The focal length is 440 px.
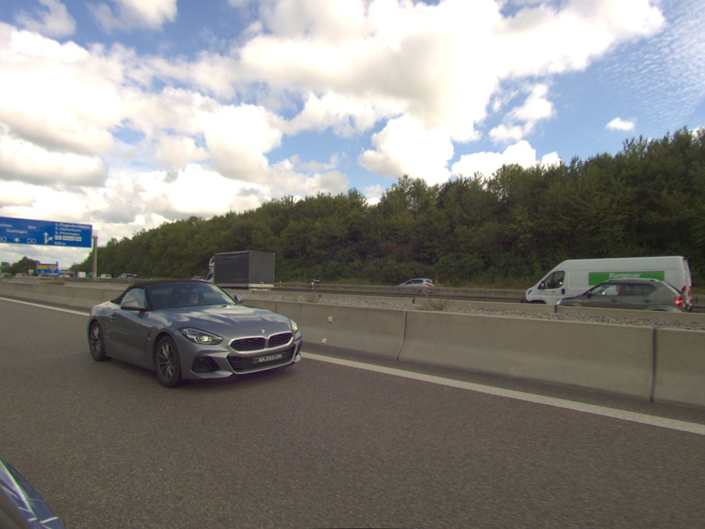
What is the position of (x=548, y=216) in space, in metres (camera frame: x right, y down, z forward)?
(21.98, -5.23, 48.70)

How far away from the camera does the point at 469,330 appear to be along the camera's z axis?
6457 mm

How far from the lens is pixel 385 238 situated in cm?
6716

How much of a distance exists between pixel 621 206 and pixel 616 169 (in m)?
5.30

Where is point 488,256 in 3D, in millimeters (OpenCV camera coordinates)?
(16853, -918, 53693)

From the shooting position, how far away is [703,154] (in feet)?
141

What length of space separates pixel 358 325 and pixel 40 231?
82311 mm

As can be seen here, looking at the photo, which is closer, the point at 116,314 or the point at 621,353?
the point at 621,353

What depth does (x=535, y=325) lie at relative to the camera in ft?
23.7

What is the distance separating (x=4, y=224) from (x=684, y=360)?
86.5 m

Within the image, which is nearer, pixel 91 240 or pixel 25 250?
pixel 25 250

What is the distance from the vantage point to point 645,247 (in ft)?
148

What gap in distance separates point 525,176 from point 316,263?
120 ft

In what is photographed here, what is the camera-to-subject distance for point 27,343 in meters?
10.1

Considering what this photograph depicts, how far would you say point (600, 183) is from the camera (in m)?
49.7

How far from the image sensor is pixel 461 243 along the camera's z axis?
5733cm

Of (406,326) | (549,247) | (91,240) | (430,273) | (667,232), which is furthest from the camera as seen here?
(91,240)

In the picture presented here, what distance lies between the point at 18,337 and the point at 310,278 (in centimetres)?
6158

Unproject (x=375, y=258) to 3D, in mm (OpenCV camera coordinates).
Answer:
(3550, -916, 66991)

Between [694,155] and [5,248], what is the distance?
302ft

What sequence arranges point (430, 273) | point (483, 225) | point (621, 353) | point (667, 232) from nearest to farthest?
point (621, 353) → point (667, 232) → point (430, 273) → point (483, 225)

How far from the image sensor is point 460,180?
69.6 metres

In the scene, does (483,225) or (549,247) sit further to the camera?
(483,225)
